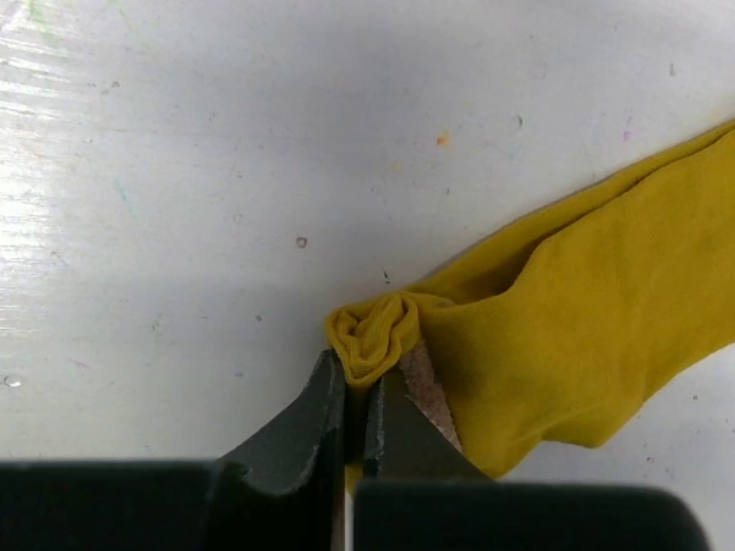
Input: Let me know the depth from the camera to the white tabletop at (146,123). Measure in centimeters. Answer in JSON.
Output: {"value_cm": 12.1}
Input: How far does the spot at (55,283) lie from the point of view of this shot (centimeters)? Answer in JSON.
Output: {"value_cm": 12.8}
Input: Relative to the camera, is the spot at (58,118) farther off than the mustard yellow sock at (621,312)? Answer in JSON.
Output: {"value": false}
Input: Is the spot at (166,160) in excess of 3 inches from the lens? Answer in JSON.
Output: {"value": true}
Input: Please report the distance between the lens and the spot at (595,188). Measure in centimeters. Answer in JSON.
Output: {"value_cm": 16.1}
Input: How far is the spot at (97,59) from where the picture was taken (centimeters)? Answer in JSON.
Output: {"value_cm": 11.4}
